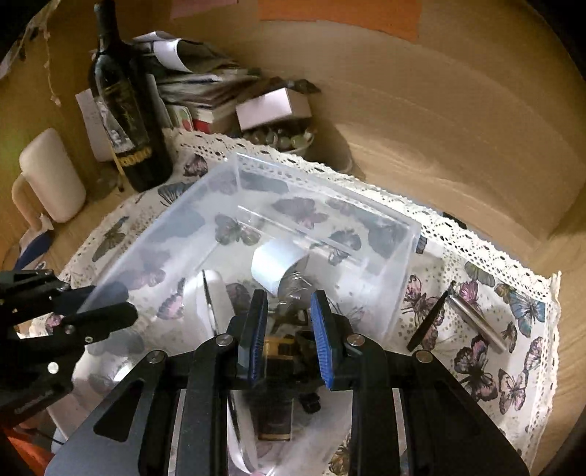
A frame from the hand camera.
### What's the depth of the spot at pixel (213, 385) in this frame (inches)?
2.2 inches, roughly.

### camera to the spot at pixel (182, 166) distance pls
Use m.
It's 0.284 metres away.

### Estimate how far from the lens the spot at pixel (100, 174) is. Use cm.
30.2 centimetres, roughly.

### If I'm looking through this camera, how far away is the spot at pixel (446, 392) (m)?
0.046 metres, roughly.

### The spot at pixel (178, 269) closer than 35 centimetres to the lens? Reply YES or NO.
YES

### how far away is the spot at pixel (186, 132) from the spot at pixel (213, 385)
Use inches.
My estimate is 11.4 inches.

